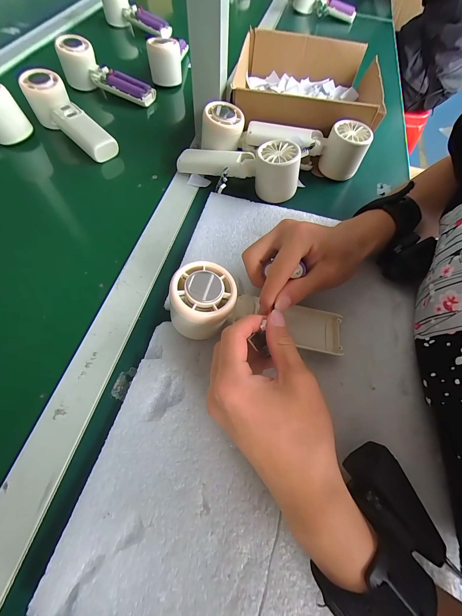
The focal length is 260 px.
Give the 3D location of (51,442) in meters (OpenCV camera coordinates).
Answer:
(-0.148, 0.111, 0.212)

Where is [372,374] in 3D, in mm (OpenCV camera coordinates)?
(134, 63, 241)

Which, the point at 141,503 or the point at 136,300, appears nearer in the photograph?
the point at 141,503

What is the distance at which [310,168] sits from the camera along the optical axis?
0.377 metres

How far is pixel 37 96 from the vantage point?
370 mm

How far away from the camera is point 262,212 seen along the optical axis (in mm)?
328

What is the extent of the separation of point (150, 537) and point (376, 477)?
0.160 meters

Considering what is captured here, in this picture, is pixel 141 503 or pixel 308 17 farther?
pixel 308 17

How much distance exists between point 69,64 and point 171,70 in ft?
0.549

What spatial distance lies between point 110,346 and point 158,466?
0.386ft

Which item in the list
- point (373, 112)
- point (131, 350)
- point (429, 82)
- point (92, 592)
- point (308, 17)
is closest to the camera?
point (92, 592)

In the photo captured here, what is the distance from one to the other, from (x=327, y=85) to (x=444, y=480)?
1.934 feet

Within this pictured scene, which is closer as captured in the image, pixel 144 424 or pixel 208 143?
pixel 144 424

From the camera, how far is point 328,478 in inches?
5.57

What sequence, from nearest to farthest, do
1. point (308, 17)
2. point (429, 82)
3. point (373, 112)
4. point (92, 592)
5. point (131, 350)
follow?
1. point (92, 592)
2. point (131, 350)
3. point (373, 112)
4. point (308, 17)
5. point (429, 82)

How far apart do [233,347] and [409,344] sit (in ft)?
0.613

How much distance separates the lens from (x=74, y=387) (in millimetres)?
233

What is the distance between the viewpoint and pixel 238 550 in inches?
7.14

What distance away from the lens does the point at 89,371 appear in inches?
9.47

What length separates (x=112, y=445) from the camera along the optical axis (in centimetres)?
20.4

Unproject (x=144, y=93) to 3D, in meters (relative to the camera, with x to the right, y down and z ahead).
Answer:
(-0.147, -0.366, 0.438)

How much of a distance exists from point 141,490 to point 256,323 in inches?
5.98

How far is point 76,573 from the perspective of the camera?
0.549 feet
